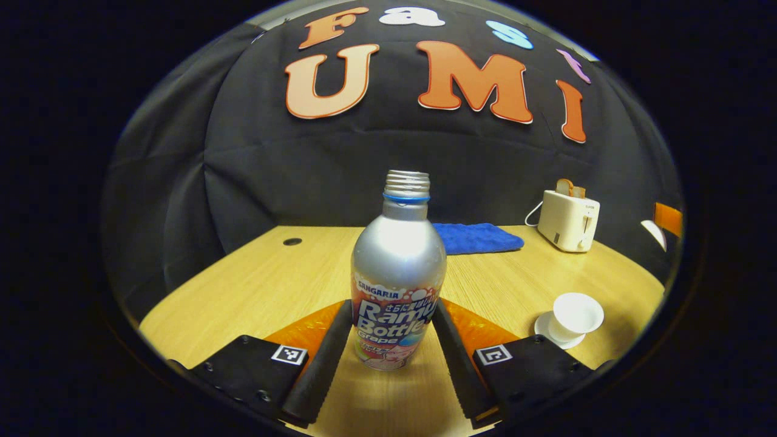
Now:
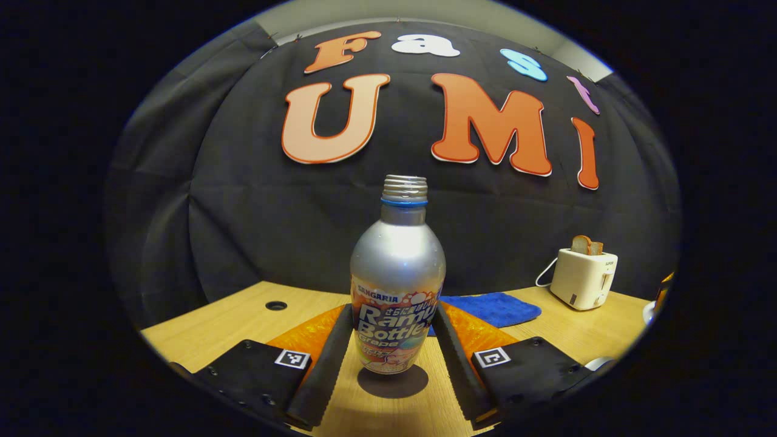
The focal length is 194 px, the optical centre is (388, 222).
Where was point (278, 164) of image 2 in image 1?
[285, 122]
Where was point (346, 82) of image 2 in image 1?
[339, 53]
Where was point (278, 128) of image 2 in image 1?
[282, 94]
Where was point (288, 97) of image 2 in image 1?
[287, 69]
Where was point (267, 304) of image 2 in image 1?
[284, 242]
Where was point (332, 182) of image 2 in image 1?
[335, 131]
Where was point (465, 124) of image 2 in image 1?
[448, 79]
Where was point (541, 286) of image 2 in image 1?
[529, 225]
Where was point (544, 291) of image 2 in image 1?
[532, 230]
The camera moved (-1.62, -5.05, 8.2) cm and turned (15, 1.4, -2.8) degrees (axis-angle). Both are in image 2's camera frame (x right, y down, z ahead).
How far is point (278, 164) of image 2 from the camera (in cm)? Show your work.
Match in image 1: (285, 122)
Lens distortion: too large to triangulate
Depth ~ 37.5 cm
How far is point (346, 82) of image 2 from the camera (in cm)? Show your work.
Match in image 1: (339, 53)
Lens distortion: too large to triangulate
Depth ~ 33.6 cm
